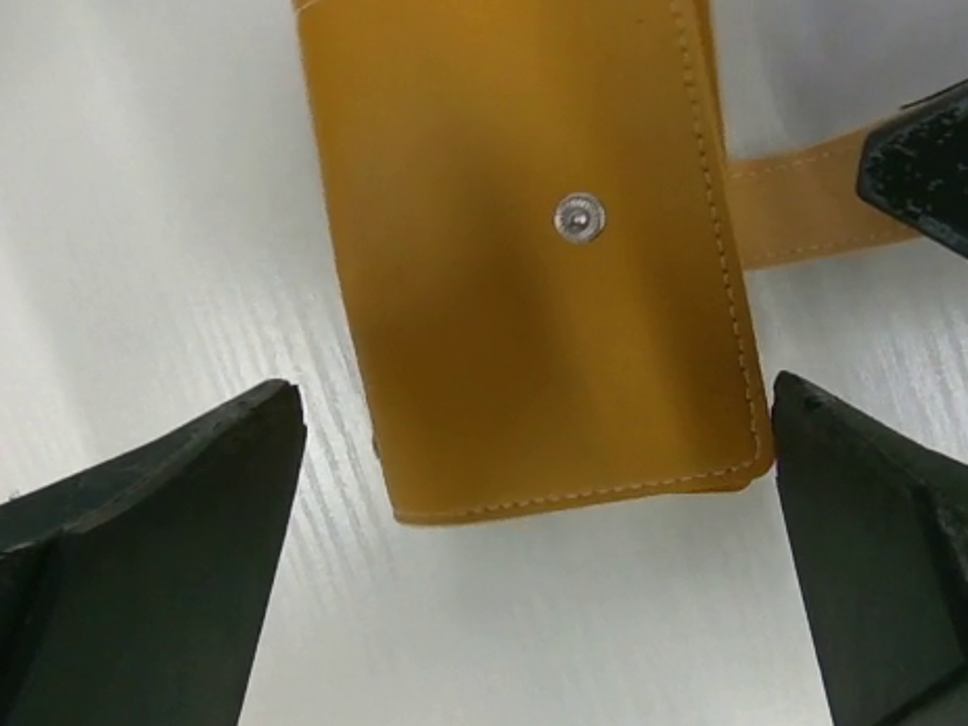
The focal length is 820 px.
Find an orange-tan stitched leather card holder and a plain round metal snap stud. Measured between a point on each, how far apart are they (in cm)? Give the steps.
Orange-tan stitched leather card holder: at (517, 210), depth ≈ 14.6 cm
Plain round metal snap stud: at (578, 218), depth ≈ 14.4 cm
Difference across the image ≈ 1.1 cm
Depth difference = 14.6 − 14.4 = 0.2 cm
Straight-line distance = √(difference across the image² + depth difference²) = √(1.1² + 0.2²) = 1.1 cm
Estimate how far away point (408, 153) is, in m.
0.148
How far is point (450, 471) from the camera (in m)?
0.154
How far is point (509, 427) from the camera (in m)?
0.151
